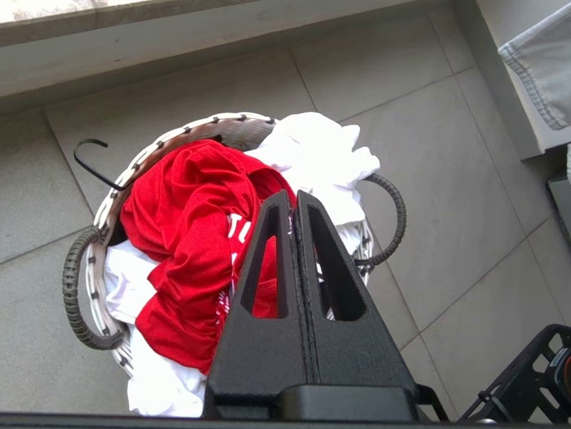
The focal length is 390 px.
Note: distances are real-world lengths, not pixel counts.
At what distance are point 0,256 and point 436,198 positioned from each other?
1.077m

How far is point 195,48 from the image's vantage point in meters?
0.763

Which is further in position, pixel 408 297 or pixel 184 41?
pixel 408 297

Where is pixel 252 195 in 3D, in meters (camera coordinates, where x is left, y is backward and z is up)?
(0.036, -0.408, 0.021)

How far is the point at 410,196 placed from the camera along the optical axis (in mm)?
1106

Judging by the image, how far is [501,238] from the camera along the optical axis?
1297 mm

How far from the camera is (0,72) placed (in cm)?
52.1

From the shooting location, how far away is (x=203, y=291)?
1.204 ft

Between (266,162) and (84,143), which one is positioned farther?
(84,143)

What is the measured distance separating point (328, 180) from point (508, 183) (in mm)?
1076

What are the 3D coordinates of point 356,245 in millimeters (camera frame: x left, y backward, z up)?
(-97, -548, -43)

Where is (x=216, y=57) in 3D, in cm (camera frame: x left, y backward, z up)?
(15.7, -85.8, 35.1)

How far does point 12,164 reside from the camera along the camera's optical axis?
0.651 metres

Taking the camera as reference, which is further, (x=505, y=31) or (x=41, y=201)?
(x=505, y=31)

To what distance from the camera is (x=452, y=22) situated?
1.283 meters

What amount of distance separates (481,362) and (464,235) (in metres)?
0.385

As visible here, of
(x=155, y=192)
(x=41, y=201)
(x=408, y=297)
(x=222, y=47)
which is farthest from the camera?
(x=408, y=297)

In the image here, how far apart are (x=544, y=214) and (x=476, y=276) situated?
0.445 metres

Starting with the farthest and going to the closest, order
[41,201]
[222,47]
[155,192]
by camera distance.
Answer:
1. [222,47]
2. [41,201]
3. [155,192]

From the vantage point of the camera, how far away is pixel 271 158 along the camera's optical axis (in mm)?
501

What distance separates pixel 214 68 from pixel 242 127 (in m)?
0.437

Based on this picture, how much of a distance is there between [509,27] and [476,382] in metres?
1.070

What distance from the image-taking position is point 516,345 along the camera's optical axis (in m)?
1.283
